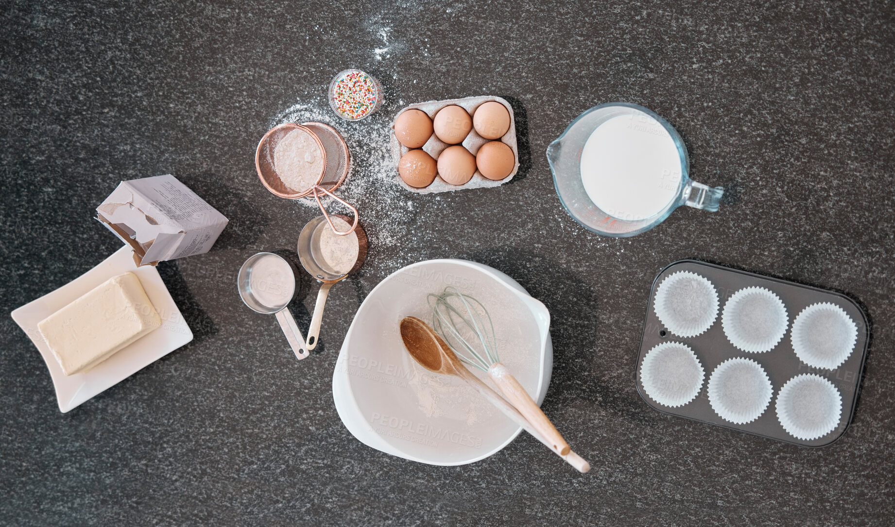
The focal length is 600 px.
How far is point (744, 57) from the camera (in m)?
0.723
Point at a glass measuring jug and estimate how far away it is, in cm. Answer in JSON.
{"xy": [624, 171], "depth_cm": 65.1}
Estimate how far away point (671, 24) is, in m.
0.725
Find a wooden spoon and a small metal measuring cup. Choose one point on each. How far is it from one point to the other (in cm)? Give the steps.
Wooden spoon: pixel (451, 364), depth ≈ 64.5 cm
Small metal measuring cup: pixel (323, 266), depth ≈ 73.7 cm
Difference across the image ≈ 18.8 cm
Depth difference = 73.7 − 64.5 = 9.2 cm
Distance = √(difference across the image² + depth difference²) = √(18.8² + 9.2²) = 20.9 cm
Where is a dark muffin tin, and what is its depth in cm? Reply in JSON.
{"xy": [769, 360], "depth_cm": 72.1}
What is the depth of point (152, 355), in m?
0.741
